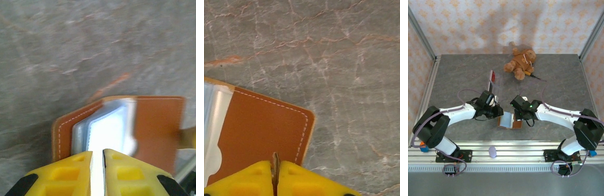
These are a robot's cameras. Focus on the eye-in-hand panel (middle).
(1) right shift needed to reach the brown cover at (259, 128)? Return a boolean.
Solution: False
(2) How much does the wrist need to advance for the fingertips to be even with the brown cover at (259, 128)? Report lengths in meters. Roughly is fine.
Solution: 0.05 meters.
